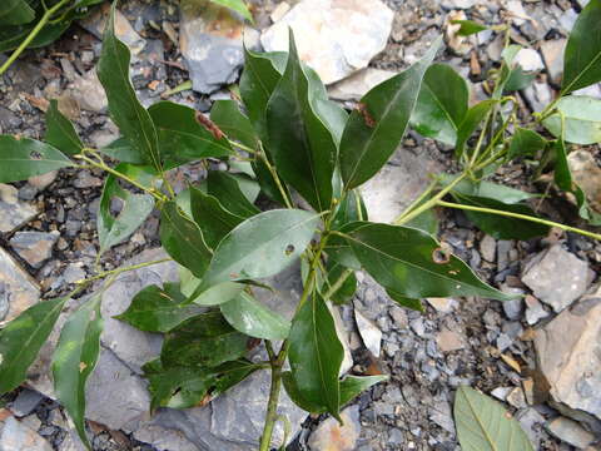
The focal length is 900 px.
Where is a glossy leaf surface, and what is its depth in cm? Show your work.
Location: (381, 123)
Endpoints: (344, 186), (437, 39)
Size in the image = sqrt((437 - 344)^2 + (186 - 39)^2) = 174 px
Real size ≈ 8.5 cm
Depth = focal length * real size / size in the image = 900 * 8.5 / 174 = 44.0 cm
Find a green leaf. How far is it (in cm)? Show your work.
Location: (301, 135)
Endpoints: (291, 30), (318, 211)
Size in the image = sqrt((318 - 291)^2 + (211 - 30)^2) = 183 px
Real size ≈ 9.2 cm
Depth = focal length * real size / size in the image = 900 * 9.2 / 183 = 45.2 cm
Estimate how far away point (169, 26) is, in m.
0.675
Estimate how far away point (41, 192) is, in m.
0.625
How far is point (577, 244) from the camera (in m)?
0.630
